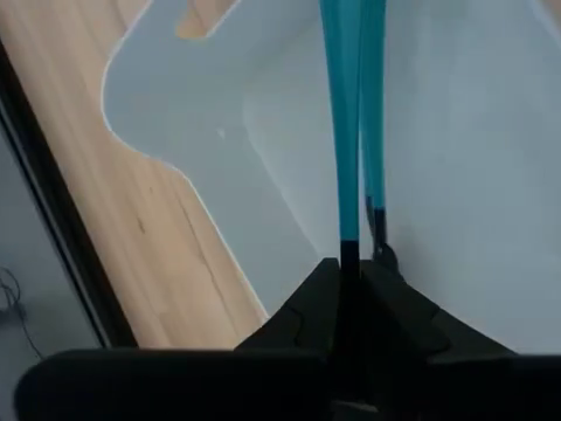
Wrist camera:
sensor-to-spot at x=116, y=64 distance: 6.0 inches
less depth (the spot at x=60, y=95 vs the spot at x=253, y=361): the spot at x=253, y=361
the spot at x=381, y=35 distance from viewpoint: 6.4 inches
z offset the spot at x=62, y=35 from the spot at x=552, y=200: 5.5 inches
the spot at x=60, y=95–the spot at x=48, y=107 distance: 0.8 inches
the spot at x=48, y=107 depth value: 12.1 inches
